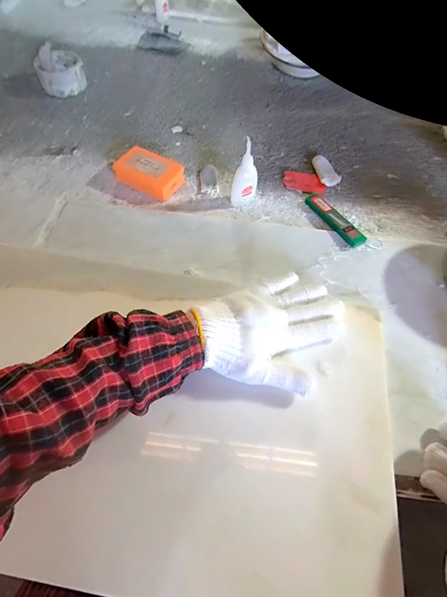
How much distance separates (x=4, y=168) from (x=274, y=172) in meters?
0.44

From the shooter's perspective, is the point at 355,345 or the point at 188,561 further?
the point at 355,345

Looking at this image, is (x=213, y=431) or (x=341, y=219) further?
(x=341, y=219)

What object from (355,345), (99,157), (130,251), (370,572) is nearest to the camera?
(370,572)

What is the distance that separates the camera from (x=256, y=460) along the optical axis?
12.06 inches

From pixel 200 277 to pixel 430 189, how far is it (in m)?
0.43

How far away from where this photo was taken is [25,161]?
1.611 ft

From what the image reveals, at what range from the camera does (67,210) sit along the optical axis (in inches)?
17.57

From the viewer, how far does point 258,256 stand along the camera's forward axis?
414 mm

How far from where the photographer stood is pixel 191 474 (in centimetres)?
30.1

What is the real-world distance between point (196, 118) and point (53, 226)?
0.34 metres

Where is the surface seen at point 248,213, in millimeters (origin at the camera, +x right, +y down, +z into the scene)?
(38, -132, 463)

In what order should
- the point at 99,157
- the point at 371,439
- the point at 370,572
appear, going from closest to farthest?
the point at 370,572 < the point at 371,439 < the point at 99,157

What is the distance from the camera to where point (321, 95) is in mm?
629

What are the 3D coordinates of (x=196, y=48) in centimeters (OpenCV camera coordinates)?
(-6.3, -57.4, 68.2)

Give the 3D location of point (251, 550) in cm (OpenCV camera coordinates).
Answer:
(2.5, 22.2, 27.3)

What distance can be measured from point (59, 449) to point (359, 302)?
0.35 meters

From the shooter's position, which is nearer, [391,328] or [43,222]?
[391,328]

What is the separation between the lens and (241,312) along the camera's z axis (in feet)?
1.05

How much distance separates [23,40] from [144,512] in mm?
923

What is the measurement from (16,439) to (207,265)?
0.28 meters

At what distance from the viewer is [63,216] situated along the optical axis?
0.44 metres

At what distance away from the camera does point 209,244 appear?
42.2 centimetres
